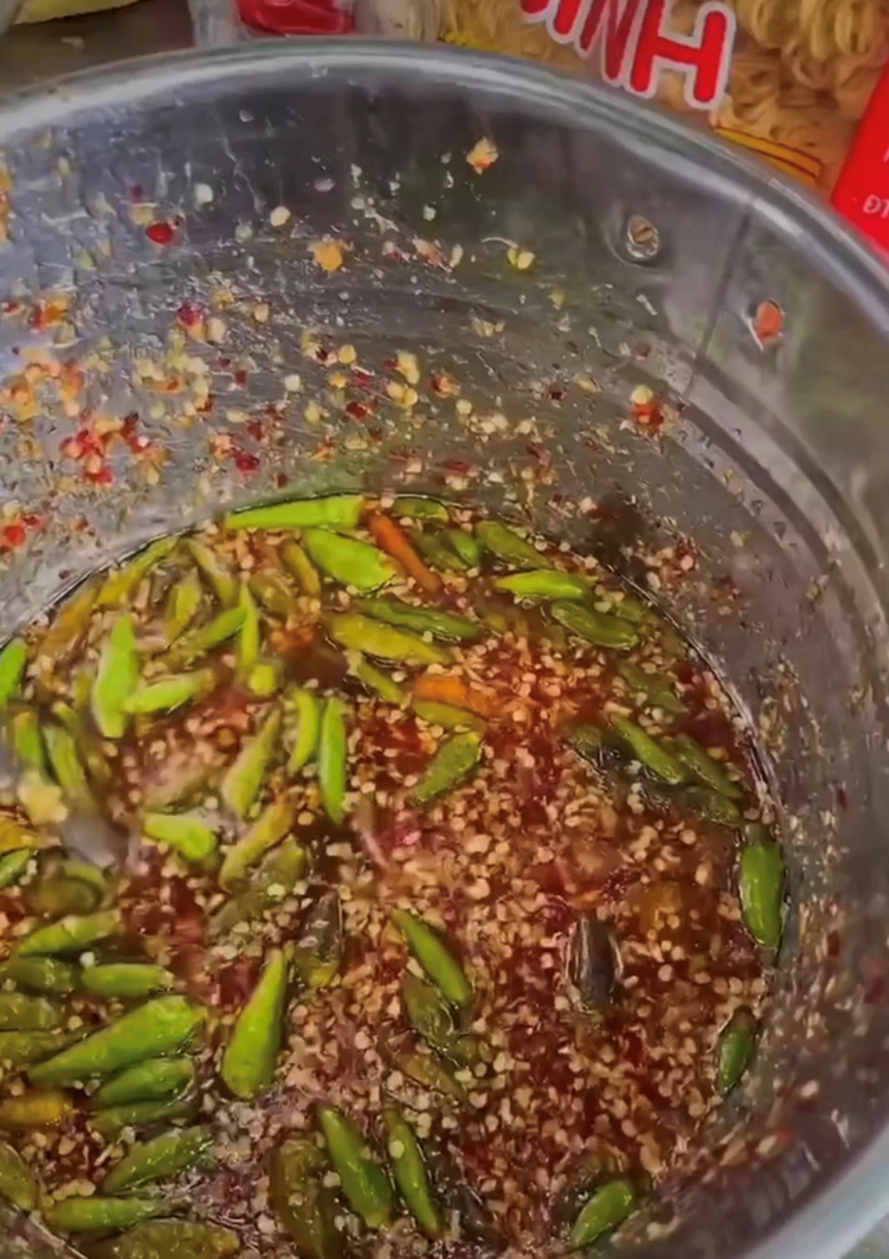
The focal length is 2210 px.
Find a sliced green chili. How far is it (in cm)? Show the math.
Location: (302, 514)
Edge pixels: (225, 521), (363, 509)
Size in the image = sqrt((363 - 225)^2 + (521 - 509)^2) = 139 px
Physical size ≈ 4.4 cm
Depth = focal length * physical size / size in the image = 2210 * 4.4 / 139 = 70.0 cm
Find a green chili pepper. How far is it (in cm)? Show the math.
Location: (125, 1042)
Edge pixels: (32, 1080), (202, 1010)
Size in the image = sqrt((202 - 32)^2 + (1080 - 1010)^2) = 184 px
Physical size ≈ 5.0 cm
Depth = focal length * physical size / size in the image = 2210 * 5.0 / 184 = 60.1 cm
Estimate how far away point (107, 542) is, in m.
0.692
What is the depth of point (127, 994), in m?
0.610
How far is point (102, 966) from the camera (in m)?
0.613
